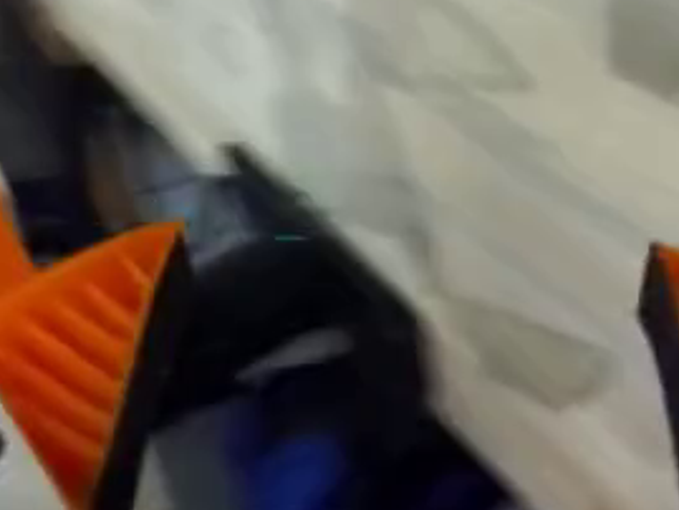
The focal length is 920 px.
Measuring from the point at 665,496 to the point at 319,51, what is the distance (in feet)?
0.708

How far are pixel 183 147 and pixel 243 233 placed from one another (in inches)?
4.41

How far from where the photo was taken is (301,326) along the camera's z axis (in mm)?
496

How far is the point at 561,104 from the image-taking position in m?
0.260

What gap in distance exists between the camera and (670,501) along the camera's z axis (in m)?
0.312

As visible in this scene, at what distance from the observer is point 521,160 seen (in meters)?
0.292

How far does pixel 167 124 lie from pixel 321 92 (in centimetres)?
26.8

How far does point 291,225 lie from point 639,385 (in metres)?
0.242

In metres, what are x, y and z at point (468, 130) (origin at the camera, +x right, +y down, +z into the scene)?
(0.044, -0.043, 0.310)

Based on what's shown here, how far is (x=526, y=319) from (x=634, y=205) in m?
0.092

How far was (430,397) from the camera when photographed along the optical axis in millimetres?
453

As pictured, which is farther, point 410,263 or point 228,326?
point 228,326

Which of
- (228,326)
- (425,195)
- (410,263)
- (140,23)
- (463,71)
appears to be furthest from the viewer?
(140,23)

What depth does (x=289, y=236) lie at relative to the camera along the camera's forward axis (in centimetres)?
49.8

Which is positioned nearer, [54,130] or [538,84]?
[538,84]

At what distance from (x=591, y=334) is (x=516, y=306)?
4.0 centimetres

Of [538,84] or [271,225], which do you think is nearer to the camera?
[538,84]

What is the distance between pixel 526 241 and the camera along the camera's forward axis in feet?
1.024

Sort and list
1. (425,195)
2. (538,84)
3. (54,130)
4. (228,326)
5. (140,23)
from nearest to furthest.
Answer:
1. (538,84)
2. (425,195)
3. (228,326)
4. (140,23)
5. (54,130)

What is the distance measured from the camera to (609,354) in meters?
0.302

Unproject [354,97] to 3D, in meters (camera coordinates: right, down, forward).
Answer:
(0.006, -0.065, 0.373)

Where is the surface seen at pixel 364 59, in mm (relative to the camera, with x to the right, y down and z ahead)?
(10, -75, 350)

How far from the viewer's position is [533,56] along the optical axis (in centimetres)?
26.0
